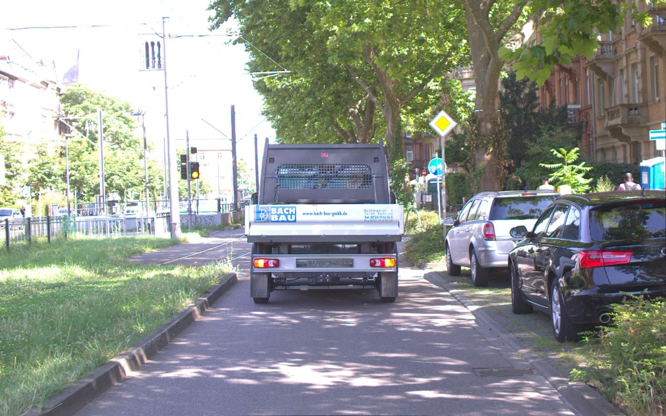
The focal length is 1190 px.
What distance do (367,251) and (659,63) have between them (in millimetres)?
39436

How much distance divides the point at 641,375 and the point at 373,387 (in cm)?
293

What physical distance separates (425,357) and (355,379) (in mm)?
1584

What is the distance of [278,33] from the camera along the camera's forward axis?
149 feet

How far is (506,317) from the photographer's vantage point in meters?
14.8

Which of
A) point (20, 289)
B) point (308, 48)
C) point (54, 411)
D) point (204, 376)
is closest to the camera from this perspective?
point (54, 411)

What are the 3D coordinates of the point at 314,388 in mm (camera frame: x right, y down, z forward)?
(-130, 1484, 9625)

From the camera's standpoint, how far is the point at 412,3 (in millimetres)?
27215

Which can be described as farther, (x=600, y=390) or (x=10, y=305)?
(x=10, y=305)

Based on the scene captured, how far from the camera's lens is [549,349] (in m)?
11.6

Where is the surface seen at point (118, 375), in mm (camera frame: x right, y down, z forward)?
(-1698, 1366, 9515)

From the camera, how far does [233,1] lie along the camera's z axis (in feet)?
145

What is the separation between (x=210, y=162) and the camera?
52290mm

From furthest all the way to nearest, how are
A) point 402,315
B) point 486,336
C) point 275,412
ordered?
1. point 402,315
2. point 486,336
3. point 275,412

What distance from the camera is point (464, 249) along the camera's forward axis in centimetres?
2109

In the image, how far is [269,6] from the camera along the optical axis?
43904 millimetres

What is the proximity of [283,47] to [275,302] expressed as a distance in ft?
121

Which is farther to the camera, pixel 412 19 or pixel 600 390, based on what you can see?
pixel 412 19

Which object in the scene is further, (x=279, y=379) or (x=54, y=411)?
(x=279, y=379)

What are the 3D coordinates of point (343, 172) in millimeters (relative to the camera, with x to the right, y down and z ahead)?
(190, -463, 17567)

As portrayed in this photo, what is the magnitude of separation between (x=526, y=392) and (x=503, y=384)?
1.38 feet

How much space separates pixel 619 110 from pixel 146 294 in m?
42.7

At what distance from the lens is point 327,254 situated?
17.6 metres
